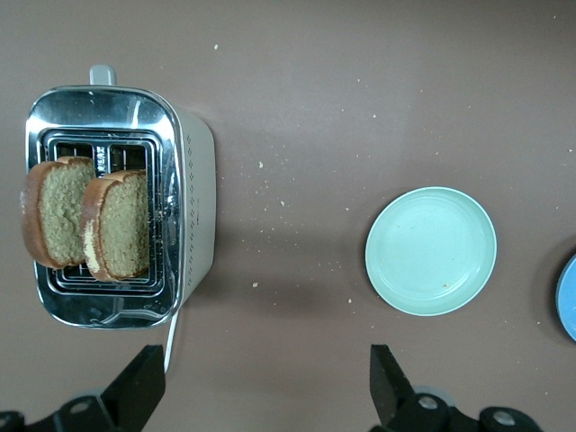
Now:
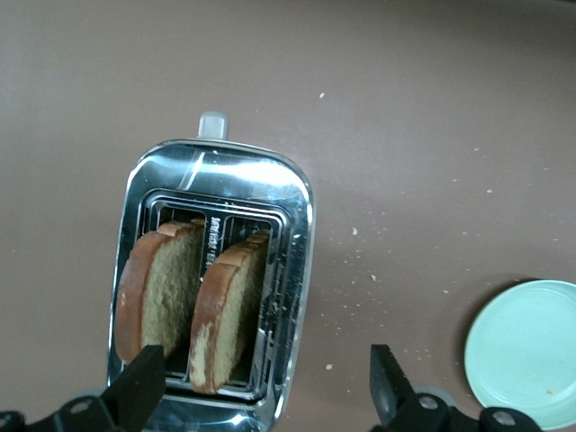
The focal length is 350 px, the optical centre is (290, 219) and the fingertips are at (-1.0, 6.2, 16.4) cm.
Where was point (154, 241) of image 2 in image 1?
[45, 165]
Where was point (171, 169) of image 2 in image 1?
[58, 110]
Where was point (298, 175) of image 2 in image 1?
[160, 104]
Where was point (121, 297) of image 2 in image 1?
[22, 208]
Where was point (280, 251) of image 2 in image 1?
[156, 168]
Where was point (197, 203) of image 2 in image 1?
[85, 137]
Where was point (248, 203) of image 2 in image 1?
[126, 132]
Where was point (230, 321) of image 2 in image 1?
[120, 226]
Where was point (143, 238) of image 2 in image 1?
[37, 165]
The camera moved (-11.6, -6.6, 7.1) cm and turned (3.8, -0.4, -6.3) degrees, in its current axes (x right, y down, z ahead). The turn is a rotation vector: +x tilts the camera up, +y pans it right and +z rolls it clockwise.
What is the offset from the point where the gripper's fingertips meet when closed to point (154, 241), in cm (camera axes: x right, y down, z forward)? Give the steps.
In image 1: (45, 165)
Lens distortion: small
Corrected for the turn = (45, 165) rotated by (-3.8, 0.4, 6.3) degrees = (57, 163)
Parallax in x = 57 - 154 = -97 px
Pixels from centre = 57 - 290 = -233 px
Depth = (focal length * move right - pixels from centre * move ahead) / parallax = (350 * (-11.6) - (-233) * 7.1) / (-97) = (-4060 - (-1654.3)) / (-97) = -2405.7 / (-97) = 24.8 cm
Right of the camera = (x - centre x) * depth / focal length = (154 - 290) * 24.8 / 350 = -9.6 cm
Down from the camera = (y - centre y) * depth / focal length = (241 - 219) * 24.8 / 350 = 1.6 cm
Offset = (right, down, depth) - fingertips = (-9.6, 1.6, 24.8) - (-1.0, 6.2, 16.4) = (-8.6, -4.6, 8.4) cm
Would closing now pinch that exact spot? no
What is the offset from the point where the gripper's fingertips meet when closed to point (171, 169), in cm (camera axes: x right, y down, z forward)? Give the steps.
In image 1: (58, 110)
Lens distortion: small
Corrected for the turn = (58, 110) rotated by (-3.8, 0.4, 6.3) degrees = (78, 112)
Parallax in x = 78 - 171 = -93 px
Pixels from centre = 78 - 290 = -212 px
Depth = (focal length * move right - pixels from centre * move ahead) / parallax = (350 * (-11.6) - (-212) * 7.1) / (-93) = (-4060 - (-1505.2)) / (-93) = -2554.8 / (-93) = 27.5 cm
Right of the camera = (x - centre x) * depth / focal length = (171 - 290) * 27.5 / 350 = -9.3 cm
Down from the camera = (y - centre y) * depth / focal length = (169 - 219) * 27.5 / 350 = -3.9 cm
Offset = (right, down, depth) - fingertips = (-9.3, -3.9, 27.5) - (-1.0, 6.2, 16.4) = (-8.3, -10.1, 11.1) cm
Would closing now pinch that exact spot? no
